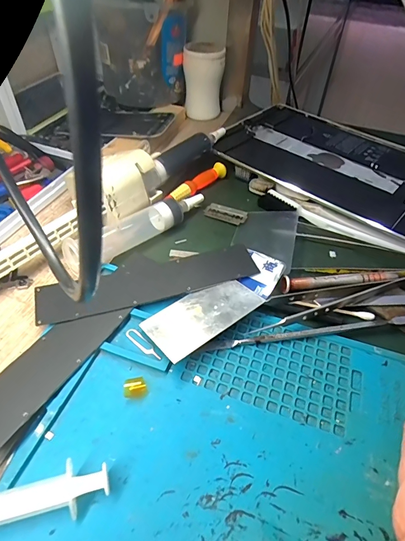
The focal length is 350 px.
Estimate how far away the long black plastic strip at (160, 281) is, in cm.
27.2
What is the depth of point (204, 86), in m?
0.45
